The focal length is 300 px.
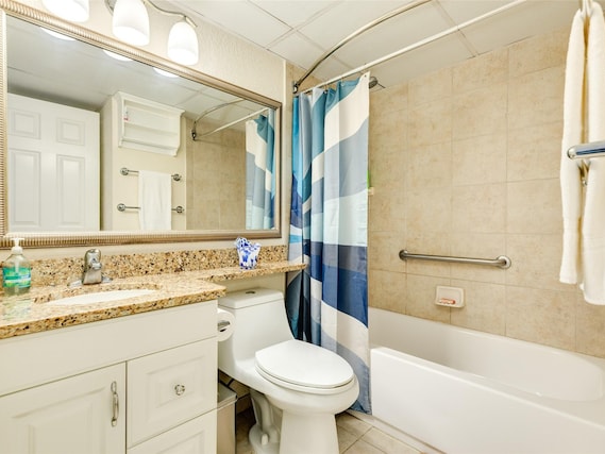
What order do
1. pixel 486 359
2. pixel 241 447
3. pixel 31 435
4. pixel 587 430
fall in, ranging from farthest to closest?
pixel 486 359 → pixel 241 447 → pixel 587 430 → pixel 31 435

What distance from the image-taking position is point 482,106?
1.96m

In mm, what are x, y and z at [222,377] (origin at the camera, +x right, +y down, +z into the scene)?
(-453, 852, 1653)

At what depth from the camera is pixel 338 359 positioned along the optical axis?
4.52 feet

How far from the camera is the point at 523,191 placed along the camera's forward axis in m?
1.81

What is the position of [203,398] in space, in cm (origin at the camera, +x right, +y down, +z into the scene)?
(-35, 61, 104)

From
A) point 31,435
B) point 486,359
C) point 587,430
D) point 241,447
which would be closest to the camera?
point 31,435

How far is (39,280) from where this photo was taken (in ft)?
3.46

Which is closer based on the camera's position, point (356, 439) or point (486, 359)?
point (356, 439)

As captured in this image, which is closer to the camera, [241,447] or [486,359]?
[241,447]

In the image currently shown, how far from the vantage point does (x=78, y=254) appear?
1155mm

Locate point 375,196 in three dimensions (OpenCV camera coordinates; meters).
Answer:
(0.59, -0.25, 2.43)

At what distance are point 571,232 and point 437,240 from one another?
1.30 meters

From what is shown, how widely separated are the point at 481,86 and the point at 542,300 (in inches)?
53.0

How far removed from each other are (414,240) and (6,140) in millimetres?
2273

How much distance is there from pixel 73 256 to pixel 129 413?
25.7 inches

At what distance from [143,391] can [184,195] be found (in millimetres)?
914

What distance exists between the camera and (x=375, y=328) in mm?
2308

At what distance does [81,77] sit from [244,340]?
53.6 inches

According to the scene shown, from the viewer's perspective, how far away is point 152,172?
139 cm

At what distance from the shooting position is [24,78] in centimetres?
105

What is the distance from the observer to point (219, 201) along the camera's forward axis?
5.42ft
